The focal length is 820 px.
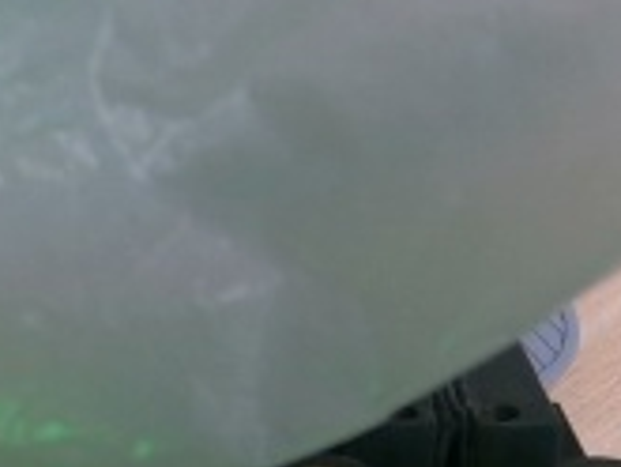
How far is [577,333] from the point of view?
0.158 m

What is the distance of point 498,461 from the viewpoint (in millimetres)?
76

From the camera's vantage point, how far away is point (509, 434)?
7.6cm

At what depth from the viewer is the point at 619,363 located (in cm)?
15.6
